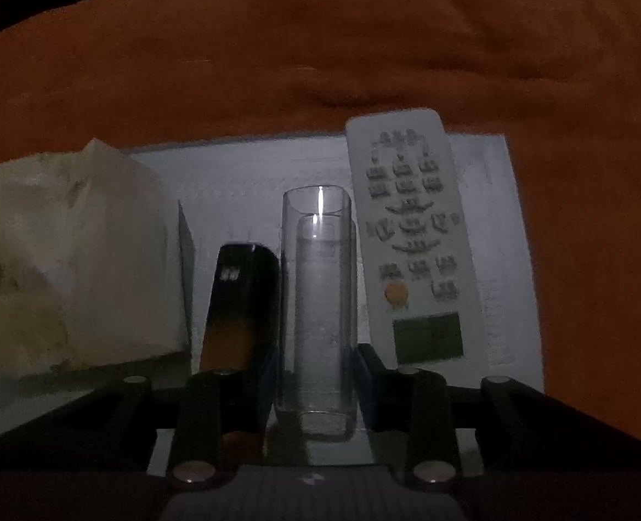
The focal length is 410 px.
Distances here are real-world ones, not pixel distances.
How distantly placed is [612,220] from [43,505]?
28.0 cm

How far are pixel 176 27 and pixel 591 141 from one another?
0.350 metres

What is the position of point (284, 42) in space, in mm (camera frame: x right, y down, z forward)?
(-28, -167, 283)

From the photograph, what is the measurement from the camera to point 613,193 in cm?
20.9

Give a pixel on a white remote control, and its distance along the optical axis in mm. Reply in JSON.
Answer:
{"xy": [407, 222], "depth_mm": 173}

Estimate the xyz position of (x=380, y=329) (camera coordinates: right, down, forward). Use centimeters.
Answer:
(2.4, 2.7, 16.1)

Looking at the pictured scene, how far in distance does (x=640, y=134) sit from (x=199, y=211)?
299 mm

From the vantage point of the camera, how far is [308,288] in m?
0.142

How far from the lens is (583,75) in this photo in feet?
0.772

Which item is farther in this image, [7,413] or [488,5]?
[488,5]

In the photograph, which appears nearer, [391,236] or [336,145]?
[391,236]

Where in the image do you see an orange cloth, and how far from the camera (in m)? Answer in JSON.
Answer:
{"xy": [261, 52], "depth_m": 0.283}

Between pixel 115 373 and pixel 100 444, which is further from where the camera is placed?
pixel 115 373

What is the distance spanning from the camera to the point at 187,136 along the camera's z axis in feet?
0.880

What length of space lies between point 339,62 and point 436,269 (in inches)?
7.09

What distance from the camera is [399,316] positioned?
16.2 cm

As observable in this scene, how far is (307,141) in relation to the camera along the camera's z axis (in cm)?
21.3

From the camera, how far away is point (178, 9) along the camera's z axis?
0.319 metres

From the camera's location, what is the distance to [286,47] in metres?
0.281

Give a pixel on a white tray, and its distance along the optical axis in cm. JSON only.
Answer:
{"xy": [508, 194], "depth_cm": 19.7}

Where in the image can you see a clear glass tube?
[317, 304]
